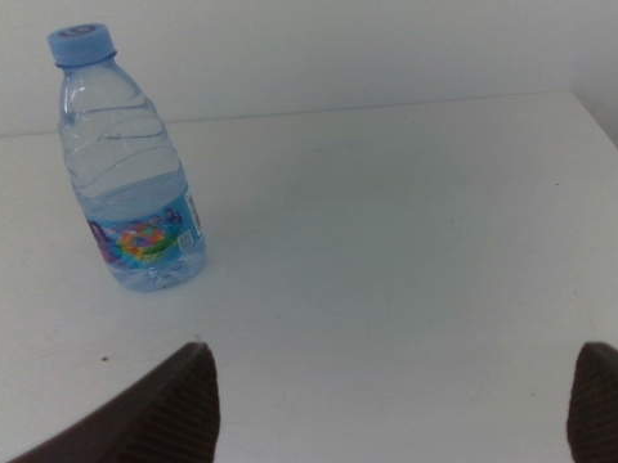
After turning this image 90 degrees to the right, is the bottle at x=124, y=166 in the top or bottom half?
Top.

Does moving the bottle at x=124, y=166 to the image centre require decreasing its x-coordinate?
No.

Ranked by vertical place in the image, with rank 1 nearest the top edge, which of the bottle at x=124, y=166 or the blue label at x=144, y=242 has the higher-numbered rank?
The blue label.

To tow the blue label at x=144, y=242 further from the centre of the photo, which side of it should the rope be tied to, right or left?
Left.

